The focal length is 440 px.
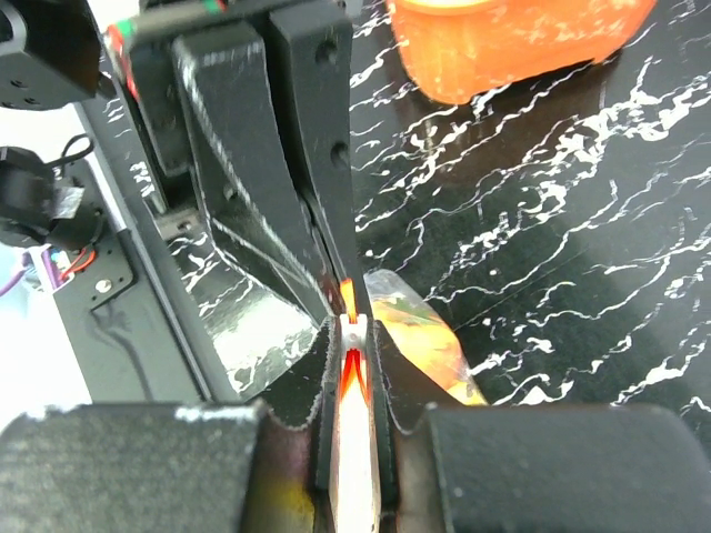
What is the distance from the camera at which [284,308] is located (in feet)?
1.53

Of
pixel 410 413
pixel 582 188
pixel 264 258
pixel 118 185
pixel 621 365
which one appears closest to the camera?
pixel 410 413

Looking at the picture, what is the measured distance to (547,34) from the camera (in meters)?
0.37

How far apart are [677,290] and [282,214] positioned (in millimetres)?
403

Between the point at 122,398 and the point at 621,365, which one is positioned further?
the point at 122,398

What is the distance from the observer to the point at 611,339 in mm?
395

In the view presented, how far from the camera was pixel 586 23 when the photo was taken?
364 millimetres

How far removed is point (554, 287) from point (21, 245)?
0.55 meters

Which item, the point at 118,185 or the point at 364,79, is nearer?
the point at 364,79

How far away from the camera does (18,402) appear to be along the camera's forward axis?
51.5 centimetres

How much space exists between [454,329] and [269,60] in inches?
13.44

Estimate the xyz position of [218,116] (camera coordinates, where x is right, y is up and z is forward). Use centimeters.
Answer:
(-3.8, 4.2, 11.6)

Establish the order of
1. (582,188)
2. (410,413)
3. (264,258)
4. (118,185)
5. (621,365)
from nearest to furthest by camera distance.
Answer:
(410,413) < (264,258) < (621,365) < (582,188) < (118,185)

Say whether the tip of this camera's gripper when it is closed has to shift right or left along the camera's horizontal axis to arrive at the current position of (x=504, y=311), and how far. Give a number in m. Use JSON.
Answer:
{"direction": "right", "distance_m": 0.142}

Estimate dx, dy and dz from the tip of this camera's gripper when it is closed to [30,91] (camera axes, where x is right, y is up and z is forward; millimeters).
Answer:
(-147, 100, 45)

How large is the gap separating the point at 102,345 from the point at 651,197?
60.4 centimetres

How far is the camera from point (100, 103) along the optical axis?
576 millimetres

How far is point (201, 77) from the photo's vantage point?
108 mm

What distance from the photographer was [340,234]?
0.15 meters

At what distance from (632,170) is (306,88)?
409mm

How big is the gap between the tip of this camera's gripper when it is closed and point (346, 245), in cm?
3.0

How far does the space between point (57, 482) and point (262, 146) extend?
0.366 ft

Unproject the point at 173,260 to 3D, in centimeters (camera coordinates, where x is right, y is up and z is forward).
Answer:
(-21.7, 1.3, 50.6)

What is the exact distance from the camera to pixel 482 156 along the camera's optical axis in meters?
0.45

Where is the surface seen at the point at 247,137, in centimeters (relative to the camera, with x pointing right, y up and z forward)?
(-3.2, 3.8, 12.4)

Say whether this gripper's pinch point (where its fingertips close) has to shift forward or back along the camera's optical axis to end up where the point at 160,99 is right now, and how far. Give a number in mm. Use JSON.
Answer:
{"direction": "back", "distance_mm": 34}
